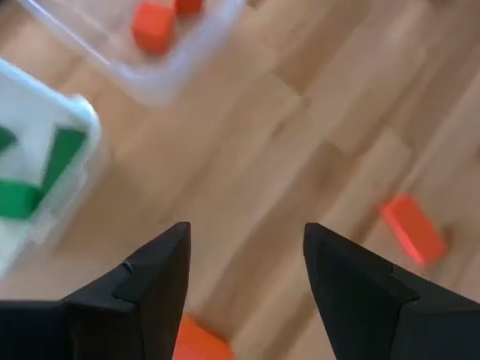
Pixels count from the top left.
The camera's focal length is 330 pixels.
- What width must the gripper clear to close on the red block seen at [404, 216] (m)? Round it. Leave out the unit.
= 0.03
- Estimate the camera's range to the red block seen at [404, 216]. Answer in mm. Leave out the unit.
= 296
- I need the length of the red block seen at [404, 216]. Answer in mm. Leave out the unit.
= 66
